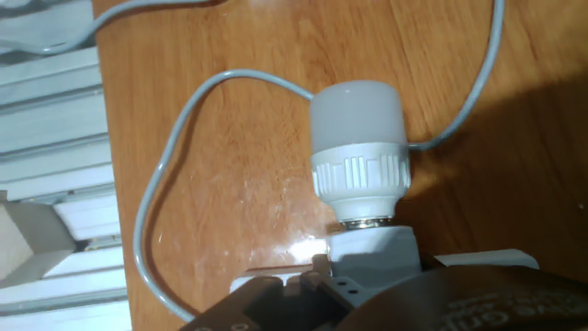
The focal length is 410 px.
- Let me know the depth of pixel (196, 78). Report lengths in m.
- 0.357 meters
- What is the distance between pixel (399, 212) and pixel (107, 186), measured point to point in m?
- 0.246 meters
- How far is pixel (271, 44) from pixel (235, 28) in m?
- 0.035 meters
- Camera-to-pixel (235, 28) range in m?
- 0.356 meters
- Between pixel (436, 131) and pixel (15, 288), what's the distance in m?
- 0.380 meters
- Give me the range from the camera to pixel (15, 288). Report lengths in m.
- 0.361 meters
